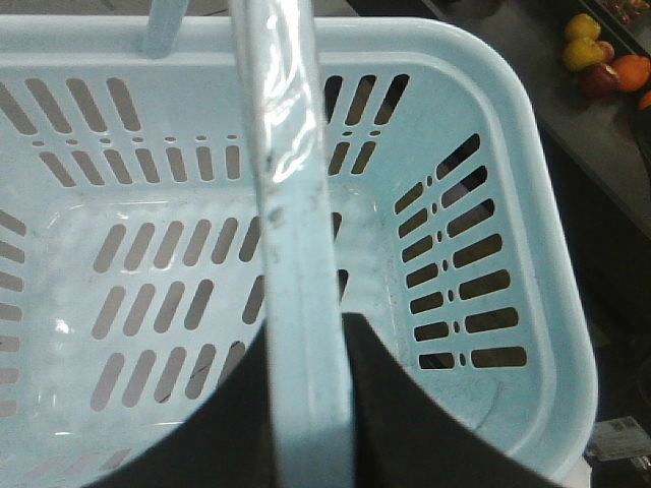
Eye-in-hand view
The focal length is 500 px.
farther target (point (328, 378), point (49, 295)) - point (49, 295)
point (313, 271) depth - 8.7 centimetres
front-most of point (155, 235), point (548, 253) - point (548, 253)
estimated depth of point (180, 282) - 32.6 centimetres
measured depth of point (168, 364) - 31.1 centimetres
straight-line distance point (328, 378) to point (548, 253) - 16.0 centimetres
point (313, 271) / point (180, 282) distance - 25.6 centimetres
